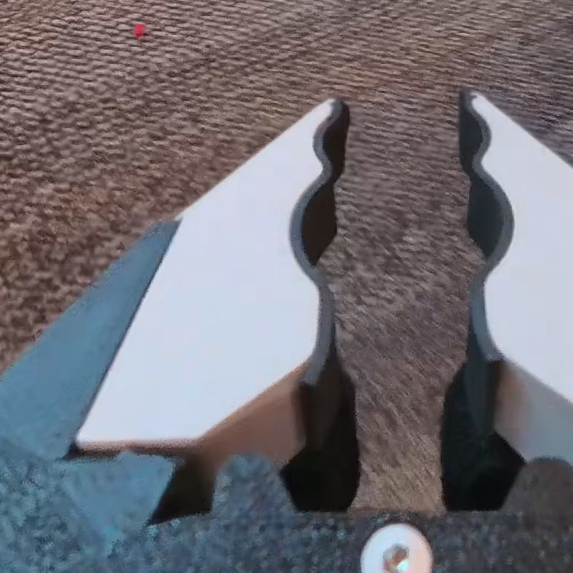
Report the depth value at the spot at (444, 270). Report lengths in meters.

Approx. 0.430 meters.

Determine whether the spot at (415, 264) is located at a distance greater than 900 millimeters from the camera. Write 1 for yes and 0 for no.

0

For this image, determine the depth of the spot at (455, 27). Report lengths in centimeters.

Approx. 48.0 centimeters.

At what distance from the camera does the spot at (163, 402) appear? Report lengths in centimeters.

Approx. 7.5 centimeters.

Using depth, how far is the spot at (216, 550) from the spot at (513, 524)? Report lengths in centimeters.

Approx. 2.6 centimeters.

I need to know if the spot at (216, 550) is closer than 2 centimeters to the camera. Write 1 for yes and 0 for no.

0

